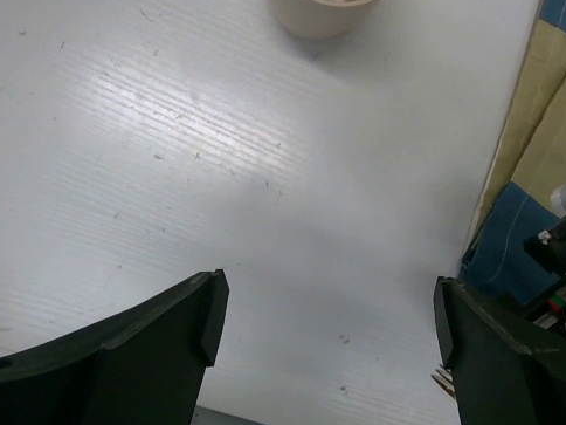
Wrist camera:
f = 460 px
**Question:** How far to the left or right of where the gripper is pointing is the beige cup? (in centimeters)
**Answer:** left: 1.7 cm

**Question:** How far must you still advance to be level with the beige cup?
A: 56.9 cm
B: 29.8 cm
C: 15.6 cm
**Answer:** C

